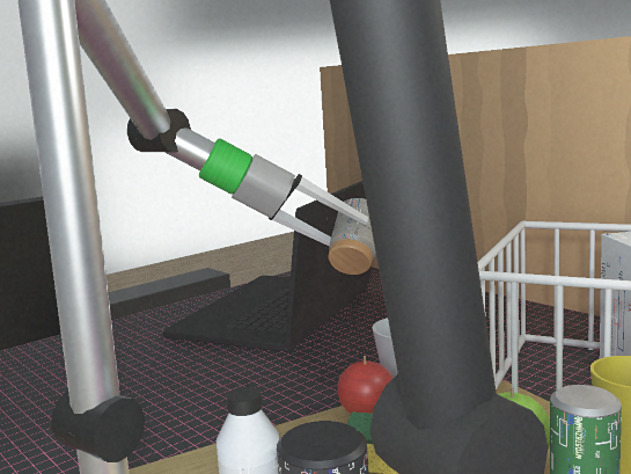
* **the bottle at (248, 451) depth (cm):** 59.3
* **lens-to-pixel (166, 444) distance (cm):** 80.7
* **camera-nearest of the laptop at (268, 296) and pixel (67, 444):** pixel (67, 444)
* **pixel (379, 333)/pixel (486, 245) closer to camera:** pixel (379, 333)
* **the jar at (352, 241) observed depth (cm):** 91.0
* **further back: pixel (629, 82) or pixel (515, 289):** pixel (629, 82)
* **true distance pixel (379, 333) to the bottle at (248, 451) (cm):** 36.1
